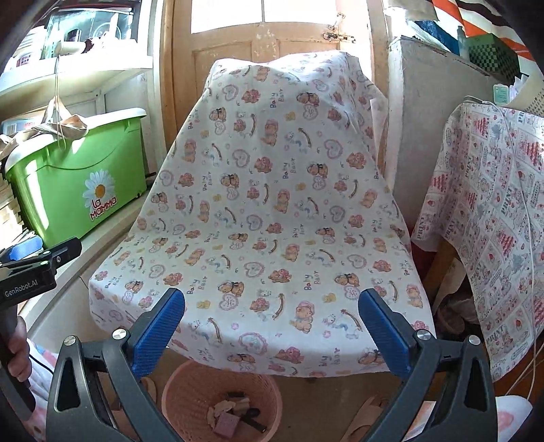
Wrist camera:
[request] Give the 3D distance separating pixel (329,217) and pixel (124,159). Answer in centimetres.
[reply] Looks like 55.9 cm.
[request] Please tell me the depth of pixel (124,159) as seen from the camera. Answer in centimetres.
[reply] Roughly 45.7 cm.
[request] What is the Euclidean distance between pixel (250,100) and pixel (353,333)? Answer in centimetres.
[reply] Around 38.9 cm.
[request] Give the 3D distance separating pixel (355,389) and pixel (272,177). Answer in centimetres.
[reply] About 61.6 cm.
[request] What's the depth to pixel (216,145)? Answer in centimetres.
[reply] Roughly 36.9 cm from the viewpoint.
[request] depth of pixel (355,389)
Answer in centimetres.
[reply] 44.0 cm or so.
